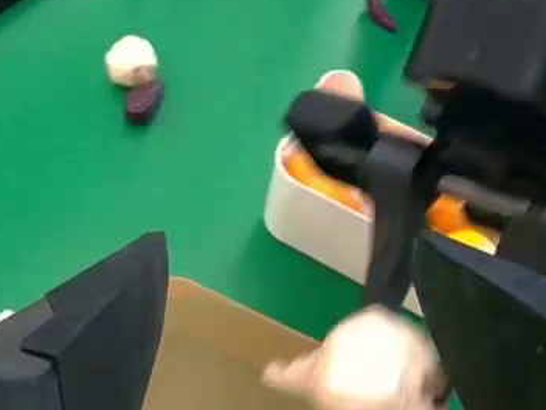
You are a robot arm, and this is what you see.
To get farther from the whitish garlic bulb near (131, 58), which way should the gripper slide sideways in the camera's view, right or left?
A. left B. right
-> B
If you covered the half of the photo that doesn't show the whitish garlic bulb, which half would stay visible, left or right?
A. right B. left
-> B
